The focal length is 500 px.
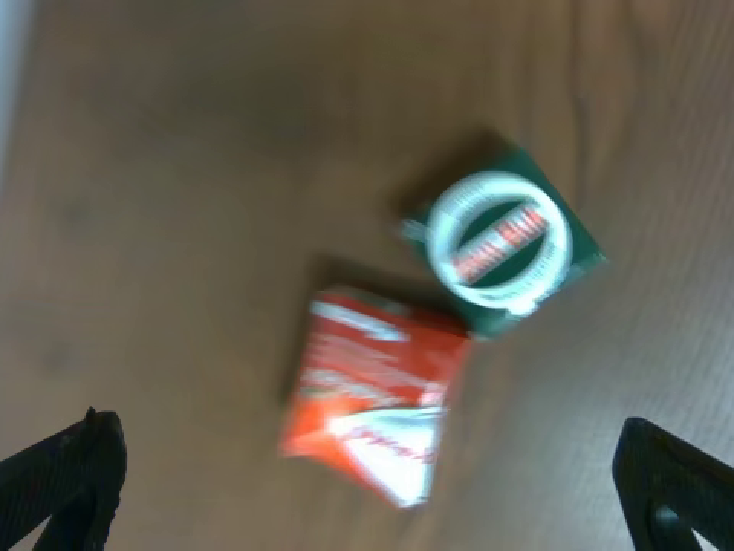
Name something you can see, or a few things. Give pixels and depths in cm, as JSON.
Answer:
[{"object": "red packet", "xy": [373, 394], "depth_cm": 22.3}]

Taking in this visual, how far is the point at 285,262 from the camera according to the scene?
26.5 cm

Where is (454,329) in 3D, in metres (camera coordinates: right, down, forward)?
(0.039, 0.024, 0.223)

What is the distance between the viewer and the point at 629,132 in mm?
215

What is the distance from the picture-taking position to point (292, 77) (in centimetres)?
25.2

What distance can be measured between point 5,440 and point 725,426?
16.65 inches

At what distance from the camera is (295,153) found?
0.257m

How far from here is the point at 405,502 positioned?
0.228m

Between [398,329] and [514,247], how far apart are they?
0.061 m

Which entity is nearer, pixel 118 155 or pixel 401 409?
pixel 401 409

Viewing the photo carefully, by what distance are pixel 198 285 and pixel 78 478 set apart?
20.7cm

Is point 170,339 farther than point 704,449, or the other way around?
point 170,339

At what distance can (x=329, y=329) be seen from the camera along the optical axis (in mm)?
226

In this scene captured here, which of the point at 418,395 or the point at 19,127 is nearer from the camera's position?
the point at 418,395

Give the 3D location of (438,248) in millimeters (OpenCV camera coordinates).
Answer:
(31, -12, 217)

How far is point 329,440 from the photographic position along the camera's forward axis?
0.235 meters

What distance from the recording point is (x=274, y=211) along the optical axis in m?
0.264

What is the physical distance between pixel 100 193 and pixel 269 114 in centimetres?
11.7
